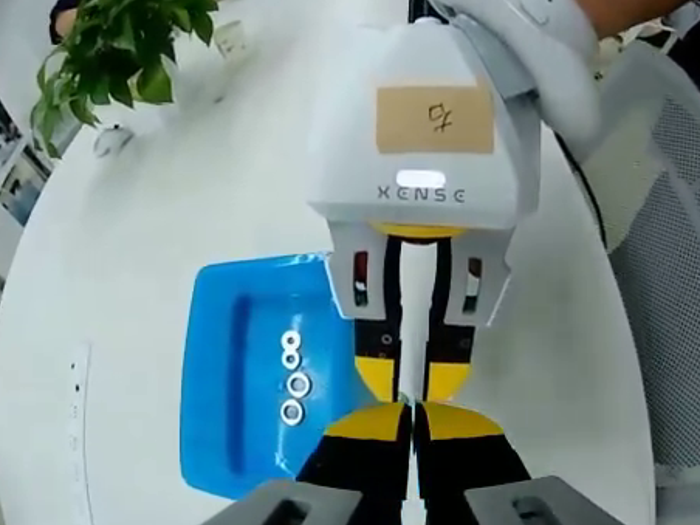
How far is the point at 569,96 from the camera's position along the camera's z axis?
0.184 feet

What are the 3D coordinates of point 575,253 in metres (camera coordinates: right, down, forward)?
(0.193, -0.007, 0.234)

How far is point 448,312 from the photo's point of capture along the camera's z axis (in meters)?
0.149

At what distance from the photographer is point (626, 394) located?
169 mm

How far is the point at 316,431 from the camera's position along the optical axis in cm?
21.6

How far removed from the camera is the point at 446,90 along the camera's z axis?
0.205 feet

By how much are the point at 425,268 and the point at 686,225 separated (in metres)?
0.247

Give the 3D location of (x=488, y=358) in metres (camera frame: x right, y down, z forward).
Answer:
(0.098, 0.071, 0.215)

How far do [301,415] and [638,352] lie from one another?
30.9 cm

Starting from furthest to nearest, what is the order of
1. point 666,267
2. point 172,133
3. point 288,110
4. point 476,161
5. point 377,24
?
point 377,24, point 172,133, point 288,110, point 666,267, point 476,161

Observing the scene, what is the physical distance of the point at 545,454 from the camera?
6.68 inches

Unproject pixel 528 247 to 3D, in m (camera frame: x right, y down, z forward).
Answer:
(0.150, -0.013, 0.248)

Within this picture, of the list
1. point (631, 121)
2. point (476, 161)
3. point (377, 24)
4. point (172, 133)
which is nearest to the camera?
point (476, 161)

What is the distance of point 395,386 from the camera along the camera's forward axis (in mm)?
168

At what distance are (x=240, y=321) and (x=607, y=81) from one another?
423 millimetres

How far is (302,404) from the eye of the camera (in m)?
0.227

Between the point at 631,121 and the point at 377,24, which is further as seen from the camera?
the point at 377,24

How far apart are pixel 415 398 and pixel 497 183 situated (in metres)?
0.188

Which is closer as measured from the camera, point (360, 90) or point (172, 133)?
point (360, 90)

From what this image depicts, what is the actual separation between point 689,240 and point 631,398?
149 millimetres

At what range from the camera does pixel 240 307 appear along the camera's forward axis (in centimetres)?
27.5

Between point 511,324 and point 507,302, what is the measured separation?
1.8cm

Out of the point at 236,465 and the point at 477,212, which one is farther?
the point at 236,465
